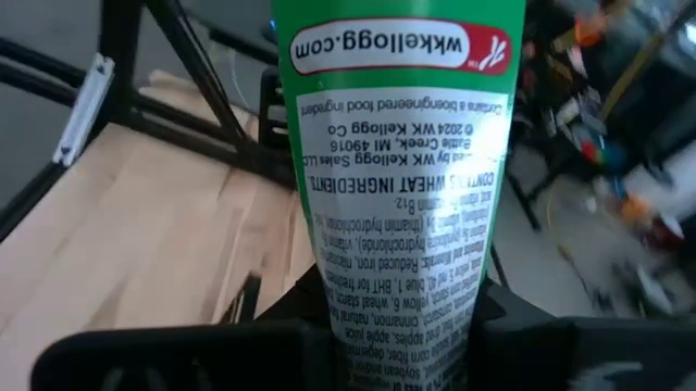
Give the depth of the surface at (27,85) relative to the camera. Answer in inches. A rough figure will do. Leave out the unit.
20
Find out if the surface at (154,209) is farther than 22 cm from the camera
Yes.
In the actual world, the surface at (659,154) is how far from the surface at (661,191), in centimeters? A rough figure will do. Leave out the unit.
47
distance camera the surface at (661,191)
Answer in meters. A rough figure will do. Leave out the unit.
4.25
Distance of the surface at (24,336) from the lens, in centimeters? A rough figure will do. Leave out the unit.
33
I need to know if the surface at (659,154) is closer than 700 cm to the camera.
Yes.
